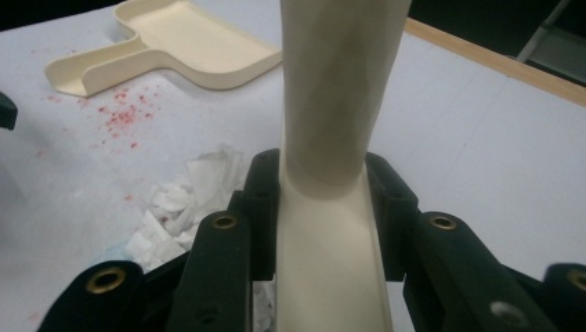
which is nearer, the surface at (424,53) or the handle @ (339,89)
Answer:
the handle @ (339,89)
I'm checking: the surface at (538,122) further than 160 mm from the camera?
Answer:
yep
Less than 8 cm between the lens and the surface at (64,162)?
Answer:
nope
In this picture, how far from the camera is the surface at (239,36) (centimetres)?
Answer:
approximately 32.6 cm
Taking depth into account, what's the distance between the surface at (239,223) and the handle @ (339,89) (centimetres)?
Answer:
approximately 3.9 cm
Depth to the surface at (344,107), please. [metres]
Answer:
approximately 0.070 m
